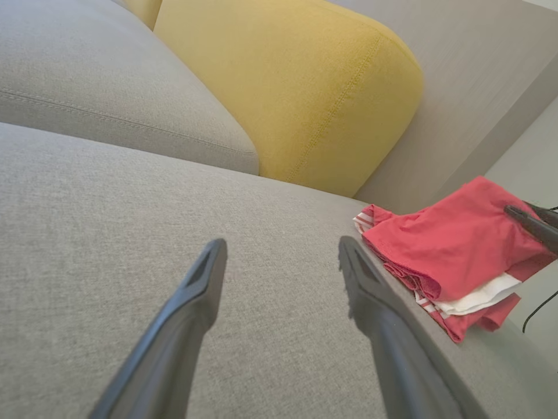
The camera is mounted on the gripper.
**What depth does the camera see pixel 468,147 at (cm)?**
About 66.7 cm.

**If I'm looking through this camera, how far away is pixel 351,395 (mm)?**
It's 161 mm away.

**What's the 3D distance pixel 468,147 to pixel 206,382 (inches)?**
Looks like 29.8 in.

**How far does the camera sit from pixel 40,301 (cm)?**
Maybe 11.7 cm.

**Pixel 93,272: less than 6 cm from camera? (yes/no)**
No.

